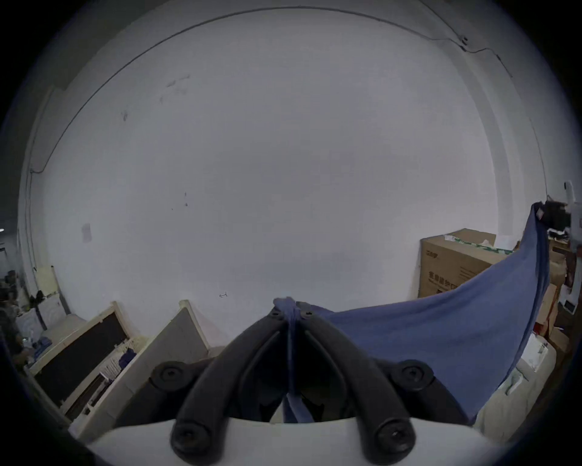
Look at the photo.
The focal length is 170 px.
Input: please estimate depth for pixel (237,201)
Measure in inches. Digits only.
Output: 33.1
Input: Need the closer of pixel (393,267) and pixel (294,112) to the camera.
Output: pixel (294,112)
Input: What is the depth value of pixel (287,148), in inches? Digits only.
Output: 31.9
Input: How far from the camera would you say pixel (397,98) is, in inches? Digits only.
Output: 30.0
Input: Checking: how far is pixel (237,201) from pixel (287,148), in inches? Digits only.
Output: 14.6
Input: In this picture, how far from the camera is pixel (197,152), in inches? Digits only.
Output: 31.0
